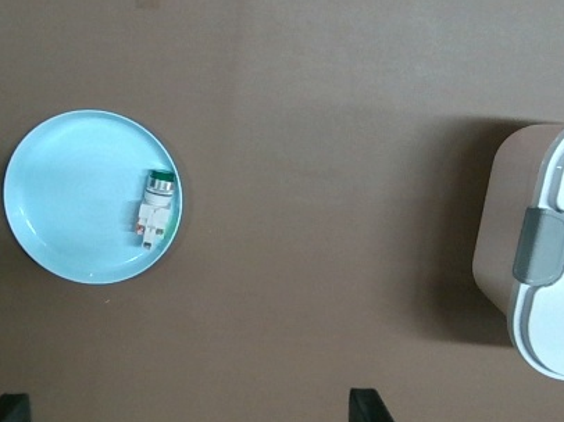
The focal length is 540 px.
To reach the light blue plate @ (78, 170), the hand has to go left.
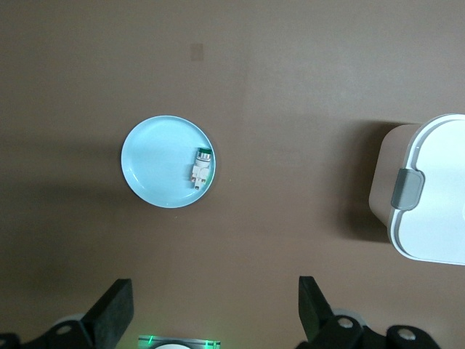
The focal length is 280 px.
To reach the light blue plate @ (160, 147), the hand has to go left.
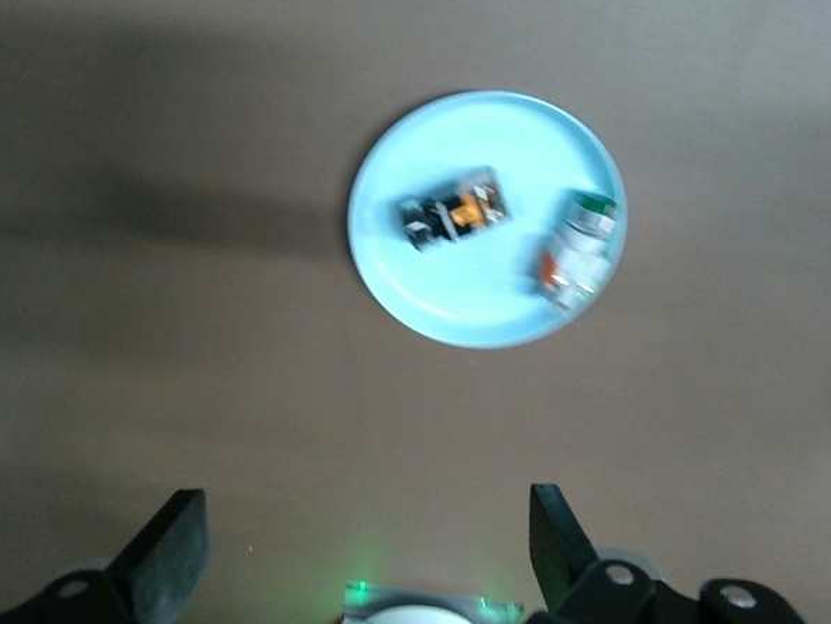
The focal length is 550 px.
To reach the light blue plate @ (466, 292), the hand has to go right.
